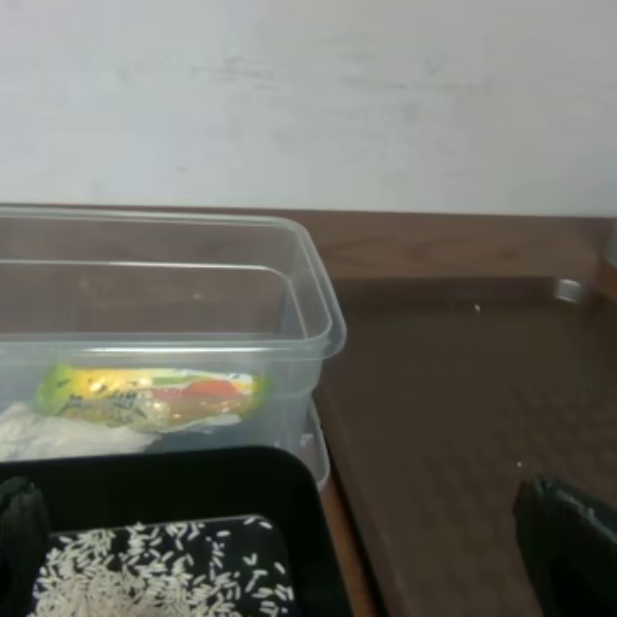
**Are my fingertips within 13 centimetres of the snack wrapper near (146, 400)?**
no

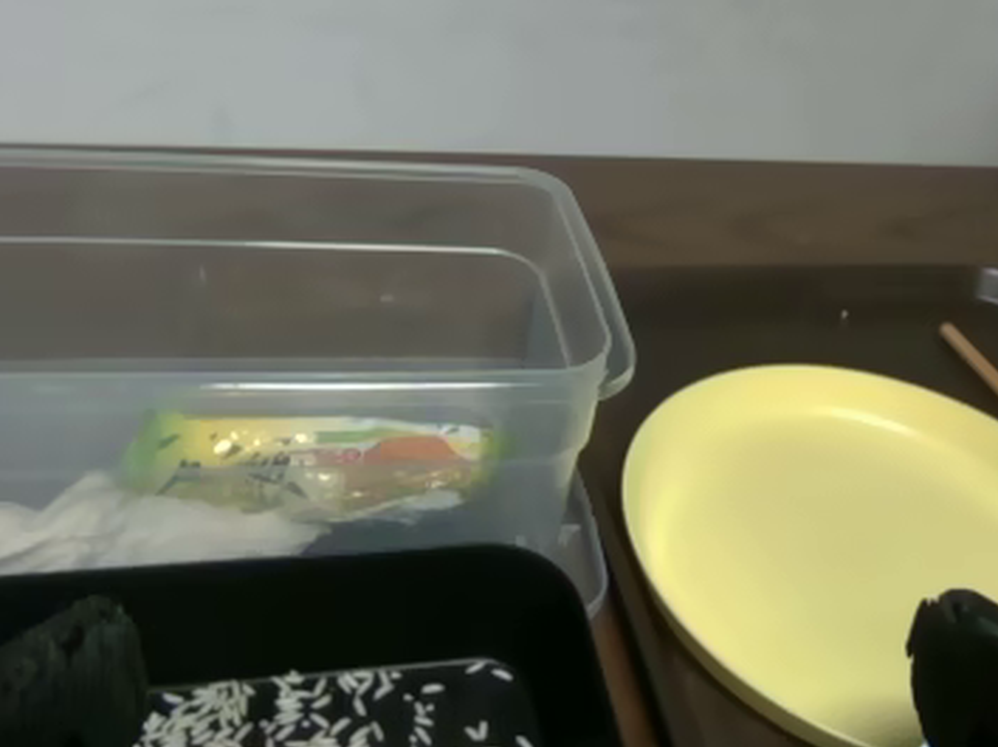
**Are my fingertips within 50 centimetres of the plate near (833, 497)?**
yes

